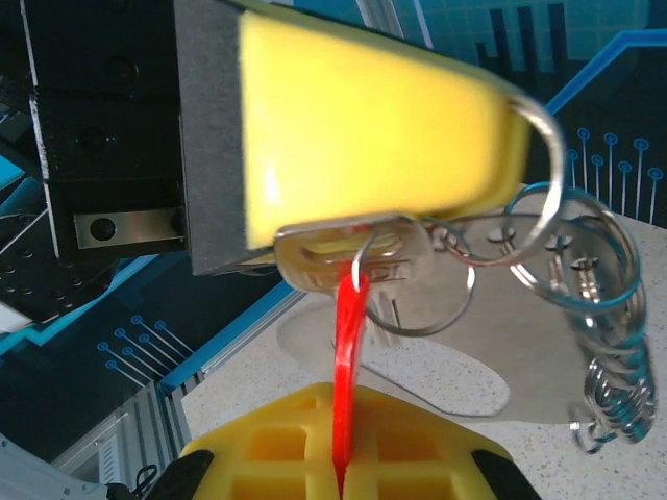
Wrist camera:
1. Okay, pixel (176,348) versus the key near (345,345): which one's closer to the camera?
The key near (345,345) is closest.
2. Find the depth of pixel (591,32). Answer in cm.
It's 45.5 centimeters away.
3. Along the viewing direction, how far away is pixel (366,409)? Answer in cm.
Roughly 7.7 centimeters.
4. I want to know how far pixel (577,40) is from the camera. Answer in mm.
473 millimeters from the camera.
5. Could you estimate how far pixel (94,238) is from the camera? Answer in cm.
Looks like 10.3 centimeters.
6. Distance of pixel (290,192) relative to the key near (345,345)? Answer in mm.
~27 millimeters
